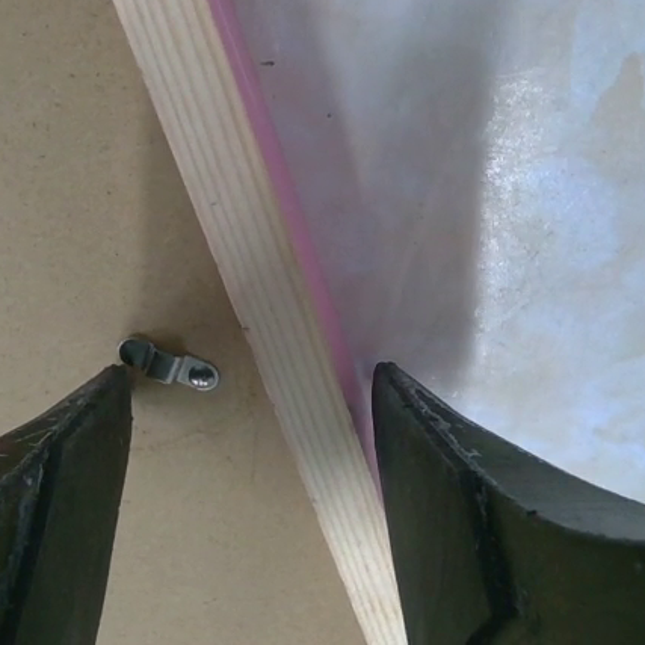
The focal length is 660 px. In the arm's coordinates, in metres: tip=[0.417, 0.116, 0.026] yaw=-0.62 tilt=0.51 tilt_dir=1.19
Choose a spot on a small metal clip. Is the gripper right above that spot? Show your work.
Small metal clip: pixel (172, 369)
Spot straight below the gripper: (253, 371)
Gap right in the picture ≈ -0.019 m
Gap up in the picture ≈ 0.000 m
Picture right, in the arm's axes = (cos(yaw), sin(yaw)) = (cos(-0.62), sin(-0.62)) = (0.814, -0.581)
Picture up, in the arm's axes = (-sin(yaw), cos(yaw)) = (0.581, 0.814)
Move = gap right * picture right + gap up * picture up = -0.019 * (0.814, -0.581) + 0.000 * (0.581, 0.814) = (-0.015, 0.011) m
New position = tip + move = (0.417, 0.116) + (-0.015, 0.011) = (0.402, 0.127) m
Distance to move = sqrt((-0.015)^2 + 0.011^2) = 0.019 m
Lined up (within 0.02 m)? 0.019 < 0.02, so yes
